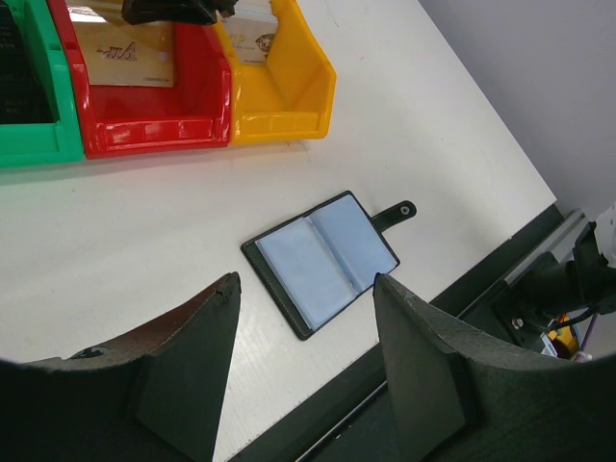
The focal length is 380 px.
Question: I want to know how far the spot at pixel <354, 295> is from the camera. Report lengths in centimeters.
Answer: 37 cm

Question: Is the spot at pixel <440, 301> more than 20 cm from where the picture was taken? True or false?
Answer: true

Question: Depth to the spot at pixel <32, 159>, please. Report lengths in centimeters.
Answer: 26 cm

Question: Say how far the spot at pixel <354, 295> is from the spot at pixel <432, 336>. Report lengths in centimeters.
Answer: 29 cm

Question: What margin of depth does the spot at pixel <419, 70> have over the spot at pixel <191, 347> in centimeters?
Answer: 55 cm

